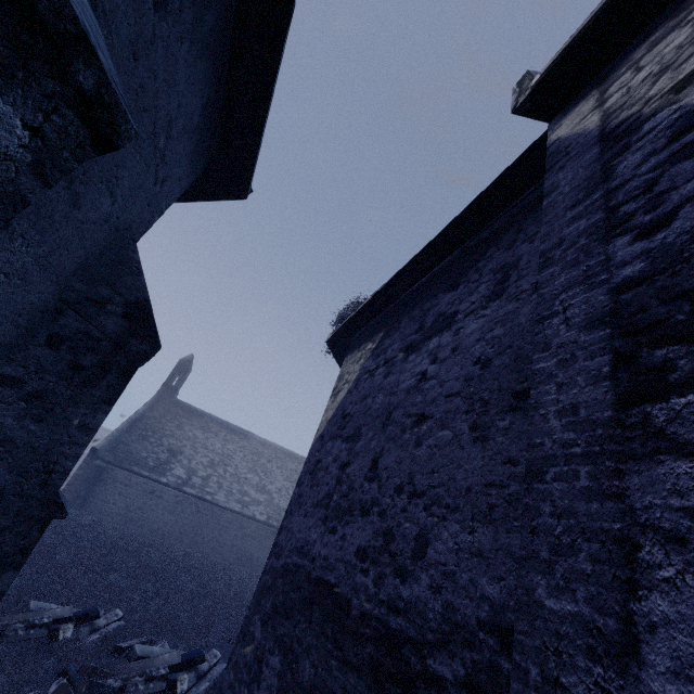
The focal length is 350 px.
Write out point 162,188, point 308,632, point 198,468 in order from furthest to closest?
point 198,468 → point 162,188 → point 308,632

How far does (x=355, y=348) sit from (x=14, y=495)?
20.0 feet

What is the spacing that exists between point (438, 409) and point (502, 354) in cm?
94

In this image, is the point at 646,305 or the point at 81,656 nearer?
the point at 646,305

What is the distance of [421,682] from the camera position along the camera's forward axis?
252 cm

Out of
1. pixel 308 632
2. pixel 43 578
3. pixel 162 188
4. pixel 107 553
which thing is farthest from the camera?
pixel 107 553

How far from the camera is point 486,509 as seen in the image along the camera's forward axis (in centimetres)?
274

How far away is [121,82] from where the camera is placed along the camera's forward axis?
291cm

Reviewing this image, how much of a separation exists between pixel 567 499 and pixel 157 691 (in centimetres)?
628

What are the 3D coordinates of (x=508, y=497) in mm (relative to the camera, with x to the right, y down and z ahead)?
(1218, 1136, 2625)

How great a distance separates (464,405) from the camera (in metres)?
3.56

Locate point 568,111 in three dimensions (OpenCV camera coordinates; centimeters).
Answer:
(206, -219, 322)

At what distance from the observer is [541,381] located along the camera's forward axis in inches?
76.3

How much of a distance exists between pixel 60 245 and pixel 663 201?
179 inches

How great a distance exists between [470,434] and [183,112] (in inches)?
188

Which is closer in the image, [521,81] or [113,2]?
[113,2]

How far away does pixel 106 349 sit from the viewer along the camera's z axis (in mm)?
3852

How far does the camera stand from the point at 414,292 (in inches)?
254

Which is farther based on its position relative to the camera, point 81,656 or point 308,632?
point 81,656

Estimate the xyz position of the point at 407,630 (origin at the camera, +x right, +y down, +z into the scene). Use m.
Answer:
(0.49, 2.33, 2.85)

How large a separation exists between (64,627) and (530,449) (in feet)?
23.4

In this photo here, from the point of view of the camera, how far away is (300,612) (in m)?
4.39

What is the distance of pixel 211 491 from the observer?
23.4 meters
